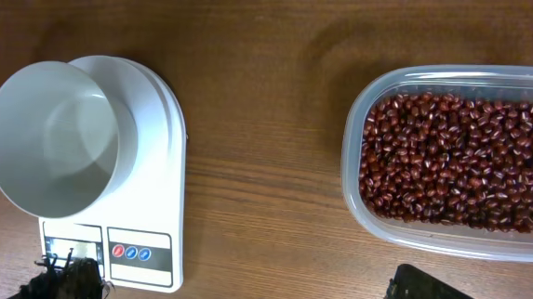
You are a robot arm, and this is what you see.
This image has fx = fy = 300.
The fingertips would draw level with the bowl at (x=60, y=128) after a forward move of 19.2 cm.
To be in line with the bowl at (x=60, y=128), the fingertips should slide 17.5 cm left.
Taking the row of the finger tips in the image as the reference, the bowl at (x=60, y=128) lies above it.
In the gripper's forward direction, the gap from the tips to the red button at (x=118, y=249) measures 16.2 cm.
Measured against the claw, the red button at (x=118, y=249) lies left.
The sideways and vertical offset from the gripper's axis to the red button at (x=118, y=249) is 12.9 cm left and 12.5 cm down.
